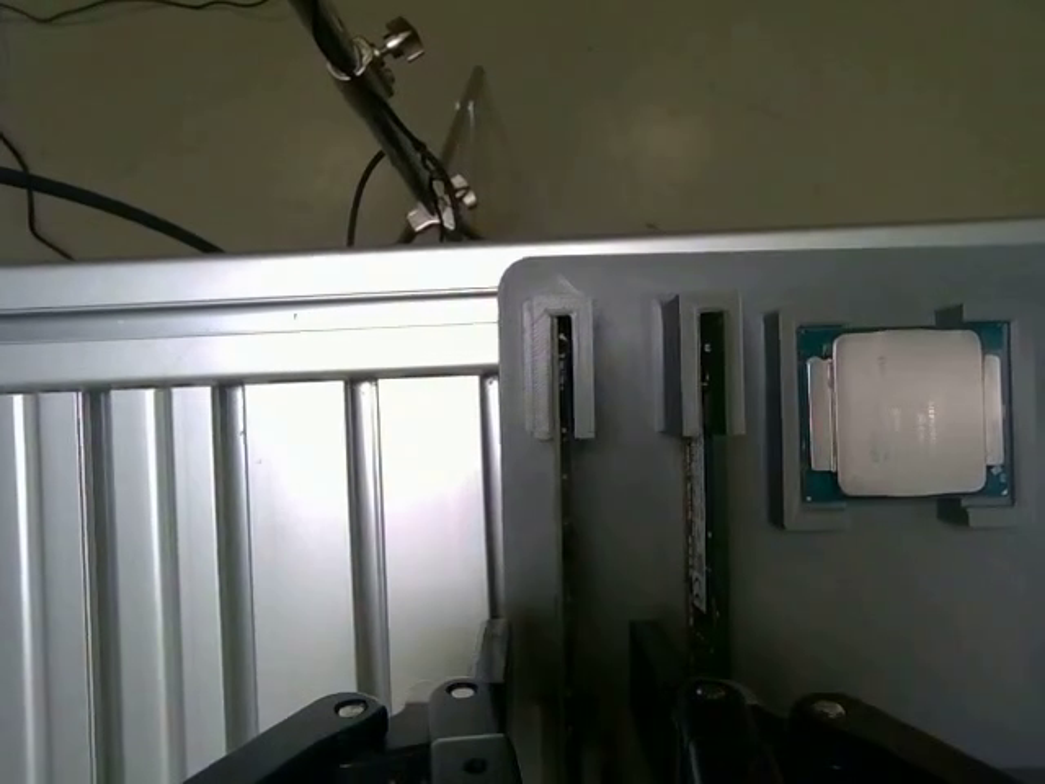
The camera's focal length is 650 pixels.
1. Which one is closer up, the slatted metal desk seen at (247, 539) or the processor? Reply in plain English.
Closer: the processor
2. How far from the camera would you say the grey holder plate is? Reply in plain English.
0.175 metres or so.
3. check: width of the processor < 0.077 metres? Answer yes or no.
yes
